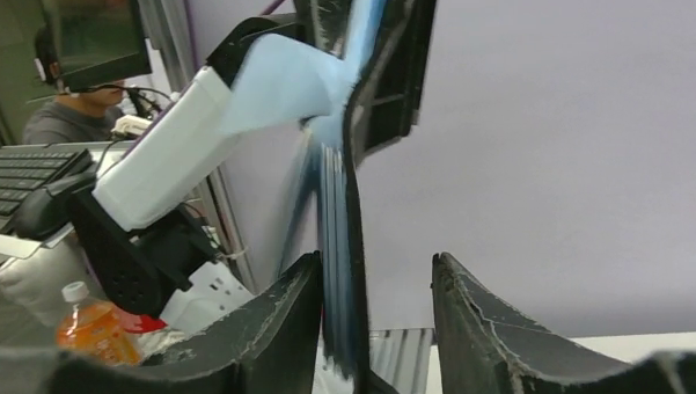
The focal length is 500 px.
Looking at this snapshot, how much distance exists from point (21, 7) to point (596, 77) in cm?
483.0

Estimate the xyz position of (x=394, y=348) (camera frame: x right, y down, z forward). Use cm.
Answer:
(7.5, 23.9, 78.6)

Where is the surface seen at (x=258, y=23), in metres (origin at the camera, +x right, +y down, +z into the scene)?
(-0.060, -0.118, 0.346)

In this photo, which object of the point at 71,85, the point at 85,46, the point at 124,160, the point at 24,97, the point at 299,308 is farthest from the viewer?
the point at 24,97

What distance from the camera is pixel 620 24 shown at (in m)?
0.590

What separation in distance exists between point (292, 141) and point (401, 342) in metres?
0.359

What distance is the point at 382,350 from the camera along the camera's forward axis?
78.3 cm

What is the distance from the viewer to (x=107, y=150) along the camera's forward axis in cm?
65.2

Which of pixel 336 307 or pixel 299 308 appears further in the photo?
pixel 336 307

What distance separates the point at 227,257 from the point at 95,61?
1.101ft

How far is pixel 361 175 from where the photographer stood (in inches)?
29.32

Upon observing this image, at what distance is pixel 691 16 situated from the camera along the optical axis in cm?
56.7

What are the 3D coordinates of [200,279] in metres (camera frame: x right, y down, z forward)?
(-0.138, 0.079, 0.482)

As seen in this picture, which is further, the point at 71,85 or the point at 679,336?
the point at 71,85

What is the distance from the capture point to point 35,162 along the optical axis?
69.4 cm

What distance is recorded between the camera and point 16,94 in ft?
14.573

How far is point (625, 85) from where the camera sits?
61.1 centimetres

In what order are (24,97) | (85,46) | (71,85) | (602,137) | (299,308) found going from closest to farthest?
(299,308) → (602,137) → (85,46) → (71,85) → (24,97)

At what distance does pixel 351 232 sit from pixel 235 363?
6.4 centimetres

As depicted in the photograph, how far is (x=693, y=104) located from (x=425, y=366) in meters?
0.503

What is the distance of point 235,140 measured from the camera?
16.03 inches

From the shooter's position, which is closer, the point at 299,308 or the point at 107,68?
the point at 299,308

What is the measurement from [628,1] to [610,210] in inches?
10.68
